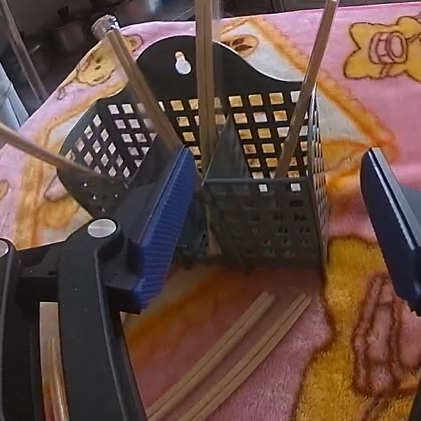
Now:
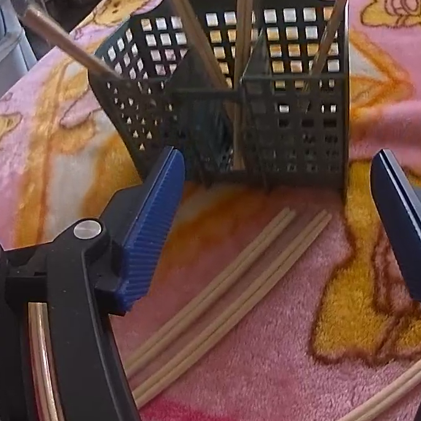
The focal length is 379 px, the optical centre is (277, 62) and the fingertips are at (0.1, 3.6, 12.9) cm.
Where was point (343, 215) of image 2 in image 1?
[323, 297]
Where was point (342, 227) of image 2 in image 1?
[322, 309]
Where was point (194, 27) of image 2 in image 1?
[157, 117]
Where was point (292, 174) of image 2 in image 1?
[269, 258]
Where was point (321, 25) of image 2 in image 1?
[289, 107]
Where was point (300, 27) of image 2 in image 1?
[267, 111]
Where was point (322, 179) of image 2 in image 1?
[301, 262]
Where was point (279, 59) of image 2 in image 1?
[249, 141]
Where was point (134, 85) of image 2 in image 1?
[105, 175]
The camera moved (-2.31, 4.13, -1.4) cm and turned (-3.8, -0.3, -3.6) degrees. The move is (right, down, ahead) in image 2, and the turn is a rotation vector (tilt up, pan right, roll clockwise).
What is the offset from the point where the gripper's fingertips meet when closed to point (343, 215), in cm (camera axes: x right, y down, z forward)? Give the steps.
Match in image 1: (323, 297)
Lens distortion: too large to triangulate
Depth ~ 24.9 cm
Right of the camera ~ 4.7 cm
Down from the camera ~ 10.8 cm
From the fingertips = (right, down, depth) - fingertips = (4.7, 10.8, 24.9) - (0.1, 3.6, 12.9) = (4.6, 7.2, 12.0) cm
Would the fingertips close on that exact spot? no
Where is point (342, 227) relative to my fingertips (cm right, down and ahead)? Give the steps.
Match in image 1: (322, 309)
Lens distortion: too large to triangulate
Depth ~ 24.1 cm
Right of the camera ~ 4.5 cm
Down from the camera ~ 11.3 cm
From the fingertips = (right, down, depth) - fingertips = (4.5, 11.3, 24.1) - (0.1, 3.6, 12.9) = (4.4, 7.7, 11.2) cm
Would the fingertips close on that exact spot? no
